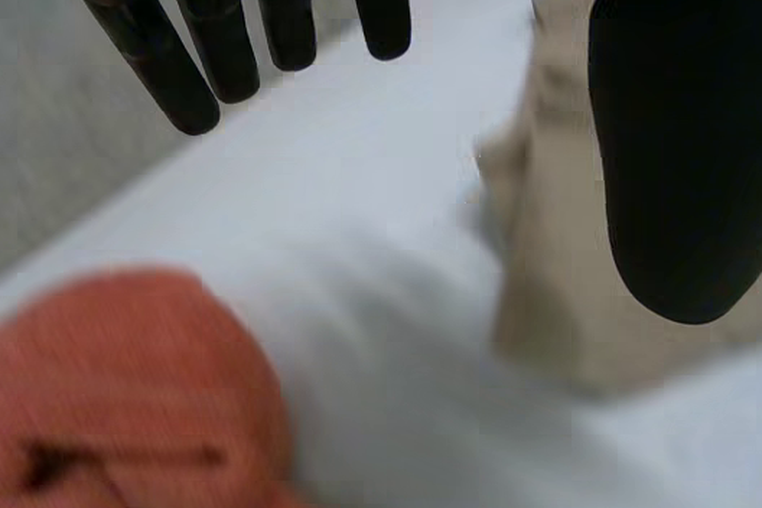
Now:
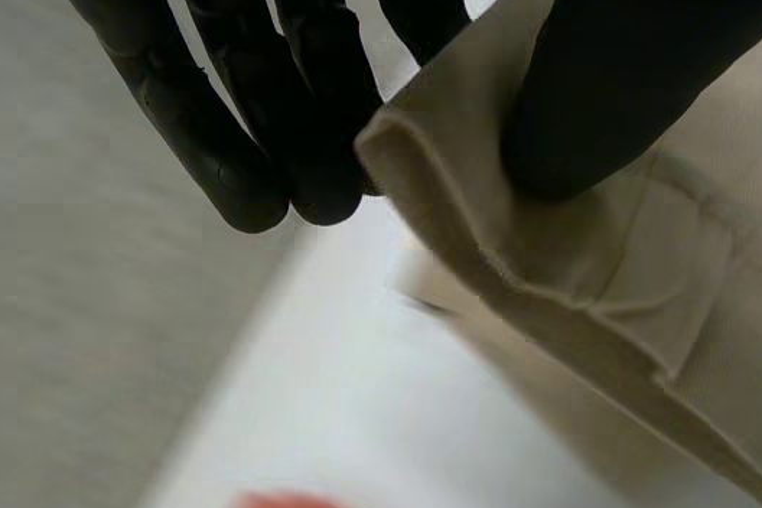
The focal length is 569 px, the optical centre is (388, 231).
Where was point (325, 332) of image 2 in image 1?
[281, 155]
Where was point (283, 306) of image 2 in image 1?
[246, 122]
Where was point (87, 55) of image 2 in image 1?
out of view
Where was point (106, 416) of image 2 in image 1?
[2, 154]
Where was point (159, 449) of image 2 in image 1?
[51, 218]
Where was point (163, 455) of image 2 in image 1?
[53, 226]
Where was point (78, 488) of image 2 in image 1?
out of view
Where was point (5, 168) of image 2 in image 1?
out of view
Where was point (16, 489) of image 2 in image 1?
out of view
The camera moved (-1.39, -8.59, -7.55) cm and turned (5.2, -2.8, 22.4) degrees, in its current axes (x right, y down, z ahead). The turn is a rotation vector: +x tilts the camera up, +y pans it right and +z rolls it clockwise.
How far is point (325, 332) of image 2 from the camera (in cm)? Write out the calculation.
Same point in image 1: (281, 155)
Lens distortion: small
With the camera's turn undone = (281, 155) rotated by (-5.2, 2.8, -22.4) degrees = (299, 247)
Parallax in y = 247 - 332 = -85 px
Pixels from centre = 247 - 231 = 16 px
Depth = (focal length · move down - pixels from centre · move ahead) / parallax = (569 · (-8.59) - 16 · (-7.55)) / (-85) = (-4887.71 - (-120.8)) / (-85) = -4766.91 / (-85) = 56.1 cm
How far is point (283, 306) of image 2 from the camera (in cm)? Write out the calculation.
Same point in image 1: (246, 122)
Lens distortion: small
With the camera's turn undone = (246, 122) rotated by (-5.2, 2.8, -22.4) degrees = (255, 230)
Parallax in y = 230 - 306 = -76 px
Pixels from centre = 230 - 231 = -1 px
Depth = (focal length · move down - pixels from centre · move ahead) / parallax = (569 · (-8.59) - (-1) · (-7.55)) / (-76) = (-4887.71 - 7.55) / (-76) = -4895.26 / (-76) = 64.4 cm
